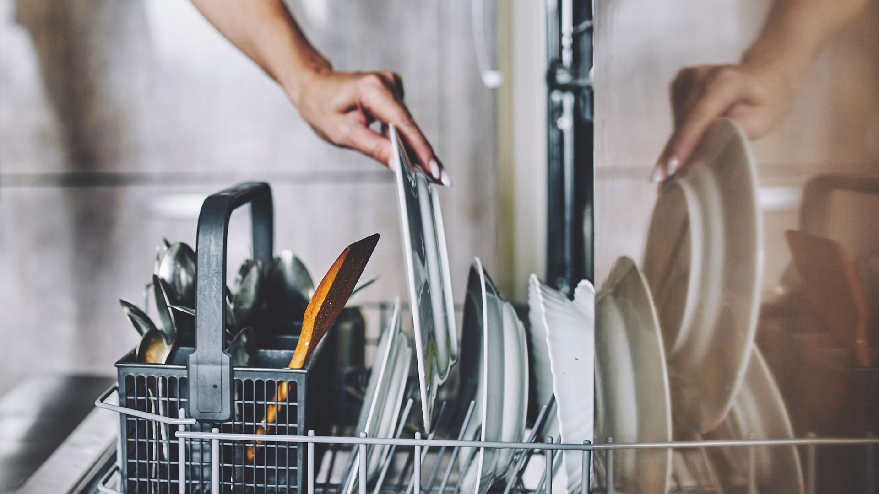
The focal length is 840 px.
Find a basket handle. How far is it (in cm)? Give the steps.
Position in the image: (214, 294)
Opposite edges: (200, 419), (241, 184)
Span in pixels = √((241 − 200)² + (419 − 184)²) = 239 px
Physical span ≈ 16.9 cm
Depth = focal length × physical span ÷ span in pixels = 840 × 16.9 ÷ 239 = 59.4 cm
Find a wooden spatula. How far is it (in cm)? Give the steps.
Position in the image: (324, 312)
Opposite edges: (247, 458), (372, 235)
Span in pixels = √((372 − 247)² + (458 − 235)²) = 256 px
Physical span ≈ 19.3 cm
Depth = focal length × physical span ÷ span in pixels = 840 × 19.3 ÷ 256 = 63.3 cm
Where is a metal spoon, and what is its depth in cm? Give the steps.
Position in the image: (155, 356)
Opposite edges: (152, 328), (154, 472)
Span in pixels = √((154 − 152)² + (472 − 328)²) = 144 px
Physical span ≈ 11.7 cm
Depth = focal length × physical span ÷ span in pixels = 840 × 11.7 ÷ 144 = 68.2 cm
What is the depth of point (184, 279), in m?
0.768
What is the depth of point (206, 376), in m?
0.596
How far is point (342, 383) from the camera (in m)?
0.856
